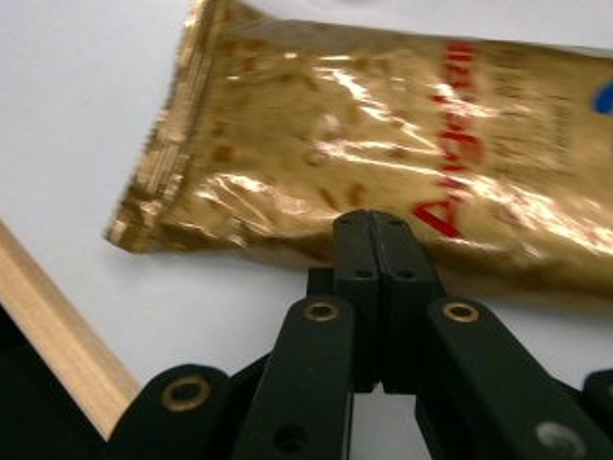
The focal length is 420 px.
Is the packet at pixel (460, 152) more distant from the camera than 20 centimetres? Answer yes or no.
no
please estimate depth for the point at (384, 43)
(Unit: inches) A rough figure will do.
5 inches
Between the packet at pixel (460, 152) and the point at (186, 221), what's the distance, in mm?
82 millimetres
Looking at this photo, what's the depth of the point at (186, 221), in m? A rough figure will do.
0.12 metres
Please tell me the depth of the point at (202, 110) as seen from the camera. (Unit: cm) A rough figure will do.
14 centimetres
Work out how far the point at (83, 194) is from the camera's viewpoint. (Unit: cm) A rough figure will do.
14 centimetres
